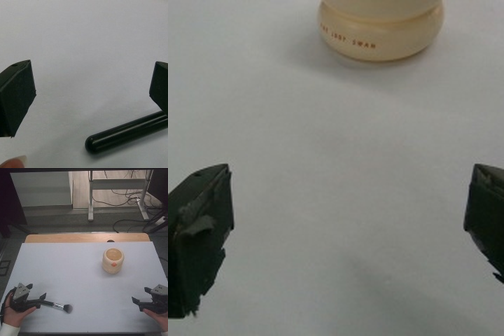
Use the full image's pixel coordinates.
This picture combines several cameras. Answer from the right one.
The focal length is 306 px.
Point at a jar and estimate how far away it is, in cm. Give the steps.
Position in the image: (381, 31)
Opposite edges: (321, 31), (438, 31)
Size in pixels = 438 - 321 = 117 px
Actual size ~ 9.1 cm
Depth = focal length * actual size / size in pixels = 306 * 9.1 / 117 = 23.8 cm
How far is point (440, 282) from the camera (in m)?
0.142
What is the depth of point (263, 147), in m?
0.201
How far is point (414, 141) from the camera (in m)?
0.194
